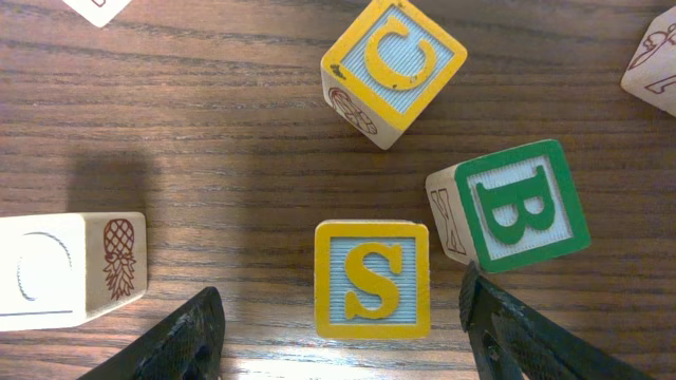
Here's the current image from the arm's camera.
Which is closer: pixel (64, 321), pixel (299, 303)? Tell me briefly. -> Pixel (64, 321) is closest.
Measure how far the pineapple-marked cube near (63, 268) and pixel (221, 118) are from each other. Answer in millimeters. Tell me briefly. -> My estimate is 65 millimetres.
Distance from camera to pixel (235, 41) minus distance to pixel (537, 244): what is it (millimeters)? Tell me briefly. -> Something like 37 millimetres.
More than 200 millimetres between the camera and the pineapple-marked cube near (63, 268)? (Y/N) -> N
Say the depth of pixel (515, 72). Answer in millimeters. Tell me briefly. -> I'd say 122 millimetres.
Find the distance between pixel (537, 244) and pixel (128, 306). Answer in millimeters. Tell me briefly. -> Just about 131 millimetres.
